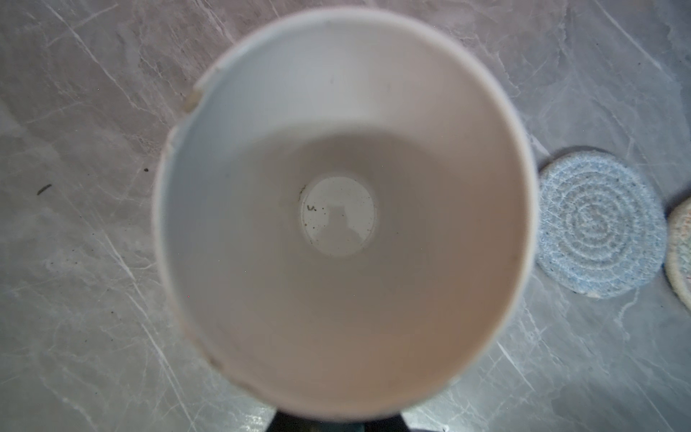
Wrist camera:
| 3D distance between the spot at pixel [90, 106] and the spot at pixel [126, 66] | 4.1 cm. |
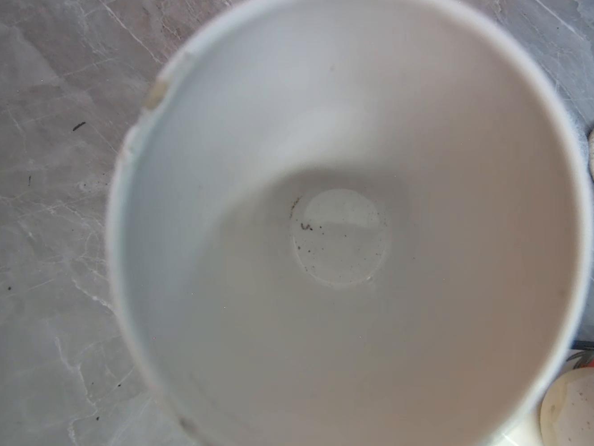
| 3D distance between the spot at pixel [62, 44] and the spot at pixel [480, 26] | 40.2 cm. |
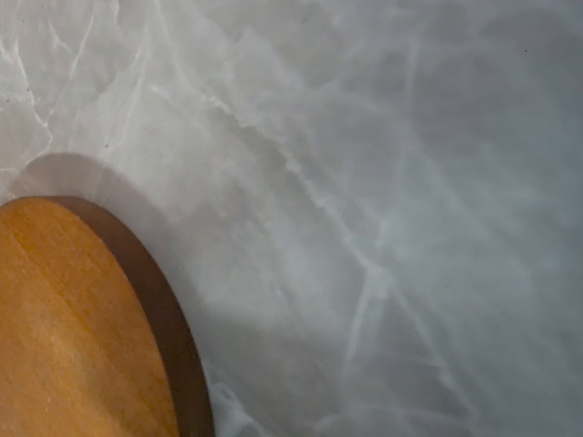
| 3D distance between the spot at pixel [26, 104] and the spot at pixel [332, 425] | 12.0 cm. |
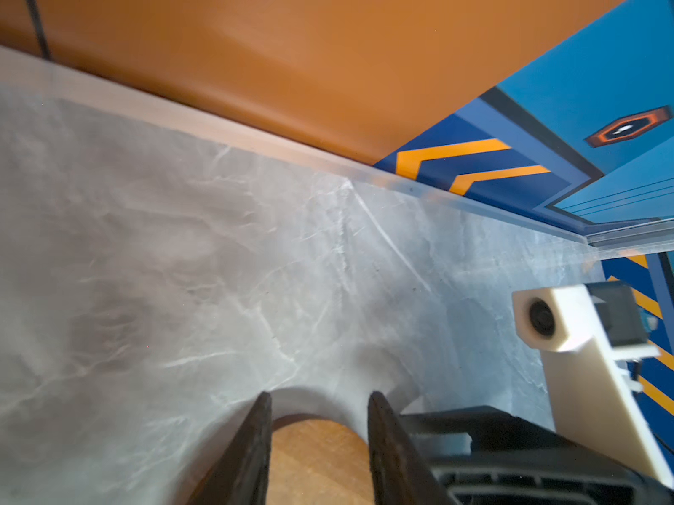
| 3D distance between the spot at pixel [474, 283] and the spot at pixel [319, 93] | 20.1 cm. |
